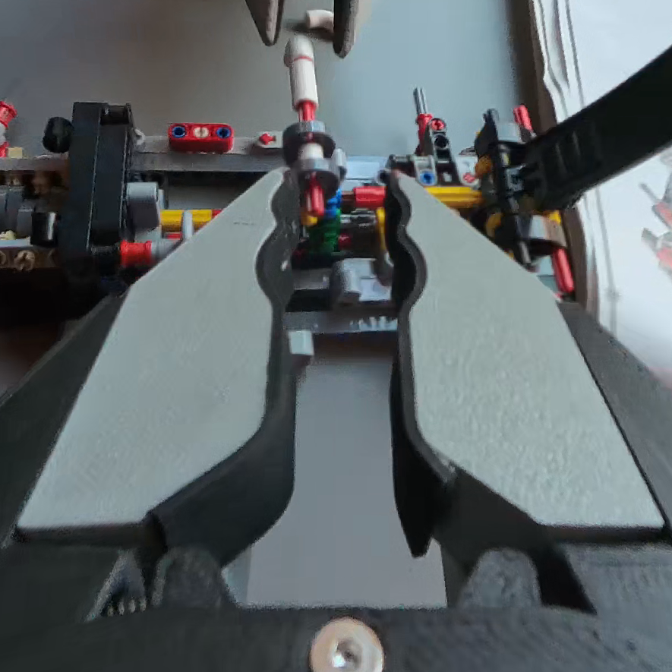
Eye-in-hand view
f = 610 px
The point at column 377, row 26 and the point at column 375, row 439: which is further from the camera?
A) the point at column 375, row 439
B) the point at column 377, row 26
Answer: B
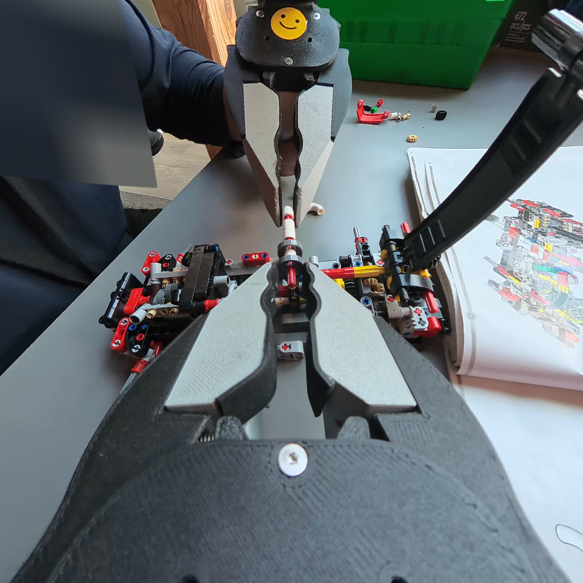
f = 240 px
The point at column 371, row 239 and the point at column 41, row 525: which is further from the camera?
A) the point at column 371, row 239
B) the point at column 41, row 525
Answer: A
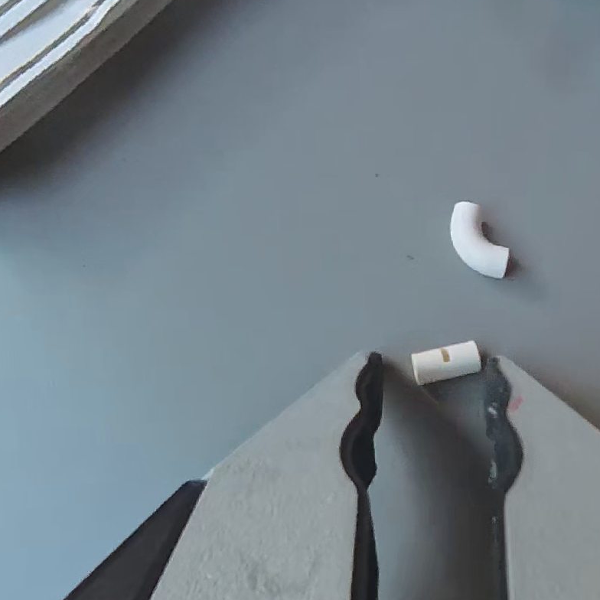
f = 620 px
The point at column 304, row 36 and the point at column 140, row 411: which is further from the camera?
A) the point at column 140, row 411
B) the point at column 304, row 36
Answer: B
